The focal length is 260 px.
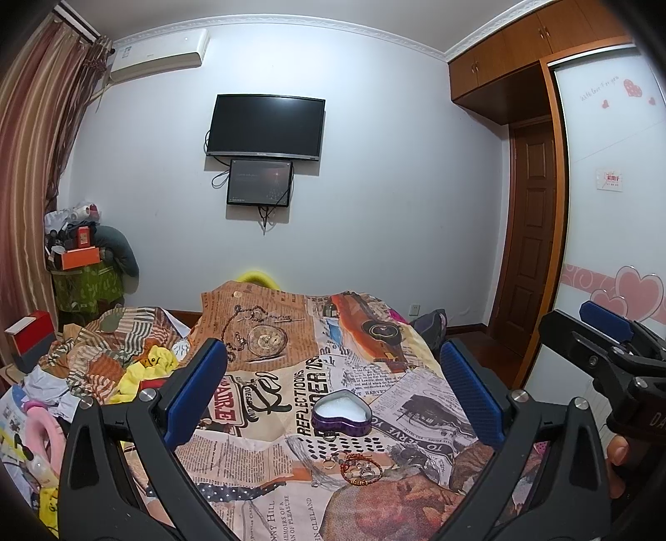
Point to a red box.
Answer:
[31,337]

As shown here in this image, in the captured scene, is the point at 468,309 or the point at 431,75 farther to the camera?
the point at 468,309

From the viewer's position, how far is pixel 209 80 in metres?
1.273

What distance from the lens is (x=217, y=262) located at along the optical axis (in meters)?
1.569

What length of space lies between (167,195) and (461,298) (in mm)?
2456

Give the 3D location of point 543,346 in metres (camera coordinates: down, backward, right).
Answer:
(0.410, -0.956, 1.097)

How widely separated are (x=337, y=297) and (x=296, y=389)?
25.84 inches

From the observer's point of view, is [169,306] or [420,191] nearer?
[169,306]

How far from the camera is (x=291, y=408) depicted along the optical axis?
40.5 cm

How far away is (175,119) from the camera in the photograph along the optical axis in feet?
4.219

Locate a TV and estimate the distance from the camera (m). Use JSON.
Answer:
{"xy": [266, 126], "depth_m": 1.387}

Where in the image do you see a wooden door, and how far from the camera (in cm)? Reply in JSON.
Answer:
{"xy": [532, 249], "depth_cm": 161.7}

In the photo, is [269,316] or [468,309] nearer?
[269,316]

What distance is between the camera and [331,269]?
5.740 ft

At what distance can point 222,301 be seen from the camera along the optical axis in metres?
0.823

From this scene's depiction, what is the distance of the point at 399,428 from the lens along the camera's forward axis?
370 mm

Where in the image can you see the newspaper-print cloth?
(266, 490)

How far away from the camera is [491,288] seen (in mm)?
2091

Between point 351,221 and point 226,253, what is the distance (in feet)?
2.835

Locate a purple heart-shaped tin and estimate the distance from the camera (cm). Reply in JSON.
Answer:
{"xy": [341, 417], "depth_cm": 36.1}

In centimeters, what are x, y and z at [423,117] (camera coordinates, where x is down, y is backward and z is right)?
(-116.2, -164.7, 69.5)

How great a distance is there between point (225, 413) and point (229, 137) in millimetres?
1519
